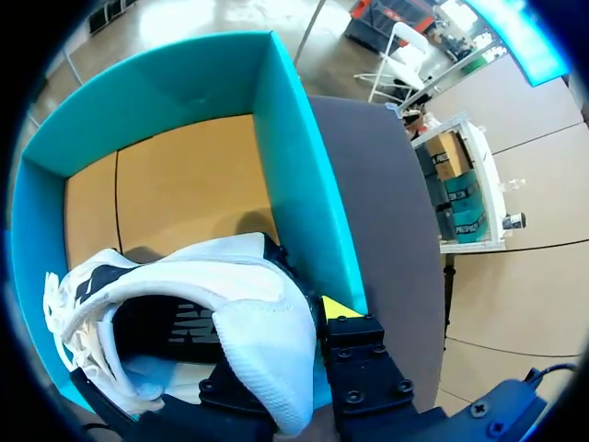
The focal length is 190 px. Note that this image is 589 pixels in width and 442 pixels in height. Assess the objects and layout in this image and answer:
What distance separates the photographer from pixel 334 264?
0.114m

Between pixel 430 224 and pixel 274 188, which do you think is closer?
pixel 274 188

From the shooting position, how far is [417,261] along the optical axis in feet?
1.013

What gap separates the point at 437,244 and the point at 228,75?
17.62 inches

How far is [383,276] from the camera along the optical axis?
0.911ft

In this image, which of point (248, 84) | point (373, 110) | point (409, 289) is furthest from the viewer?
point (373, 110)

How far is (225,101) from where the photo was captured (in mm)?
185

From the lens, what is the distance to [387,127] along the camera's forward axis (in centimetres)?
33.0

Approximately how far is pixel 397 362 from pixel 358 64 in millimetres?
2389

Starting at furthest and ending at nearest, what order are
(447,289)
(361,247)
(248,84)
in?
1. (447,289)
2. (361,247)
3. (248,84)

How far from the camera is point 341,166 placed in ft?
0.909

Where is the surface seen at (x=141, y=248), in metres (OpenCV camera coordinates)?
(-0.199, 0.026, 0.168)

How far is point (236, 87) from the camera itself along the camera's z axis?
0.543ft

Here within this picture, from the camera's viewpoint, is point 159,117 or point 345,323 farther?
point 159,117

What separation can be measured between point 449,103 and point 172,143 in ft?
6.947

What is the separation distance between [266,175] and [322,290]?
0.147 metres

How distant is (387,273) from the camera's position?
11.07 inches

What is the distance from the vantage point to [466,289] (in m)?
1.218

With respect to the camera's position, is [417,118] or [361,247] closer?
[361,247]

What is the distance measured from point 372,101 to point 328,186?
71.60 inches

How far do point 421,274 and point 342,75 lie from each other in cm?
184.3

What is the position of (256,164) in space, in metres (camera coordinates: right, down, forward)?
(-0.064, -0.077, 0.227)

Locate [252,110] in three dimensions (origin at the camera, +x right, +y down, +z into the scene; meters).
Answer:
(-0.074, -0.156, 0.221)
